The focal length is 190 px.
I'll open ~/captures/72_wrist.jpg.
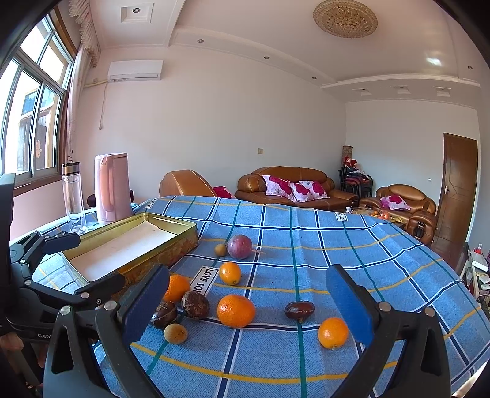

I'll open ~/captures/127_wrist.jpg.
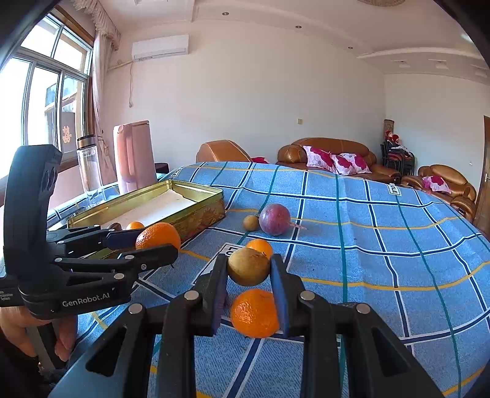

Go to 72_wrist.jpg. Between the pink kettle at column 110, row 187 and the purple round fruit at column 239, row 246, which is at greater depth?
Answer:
the pink kettle
